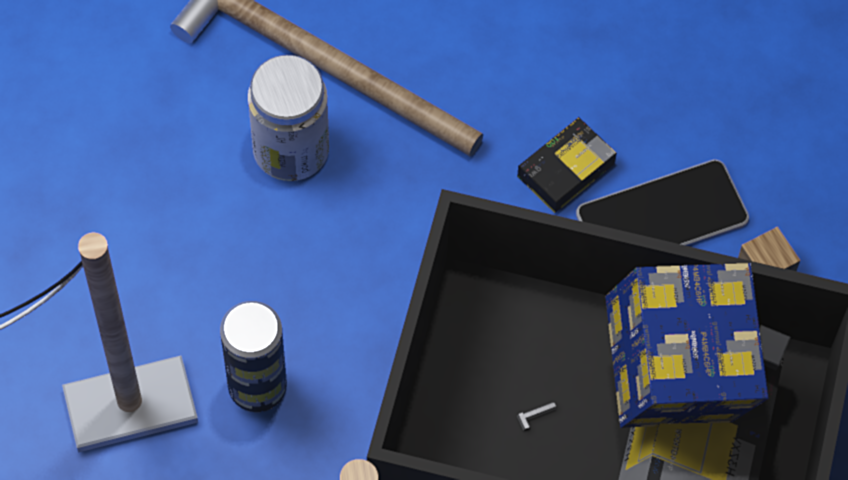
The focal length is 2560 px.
What distance is the block near x=772, y=346 from the camera at? Roughly is fine. -> about 2.2 meters
distance camera the box near x=686, y=345
Roughly is fine. -> about 2.1 meters
Say whether the jar near x=289, y=118 is located less than 1 meter from the camera that shot this. Return a boolean. -> false
From the camera, how far is the phone near x=673, y=206? Roughly is fine. -> about 2.4 meters
does the camera sit more than 5.9 meters from pixel x=315, y=58
Return a boolean. -> false
What depth would a depth sensor at the camera report for pixel x=90, y=393? Roughly is fine. -> about 2.3 meters
Please report the distance between the lens and pixel x=462, y=399. Roughly is fine. -> about 2.3 meters
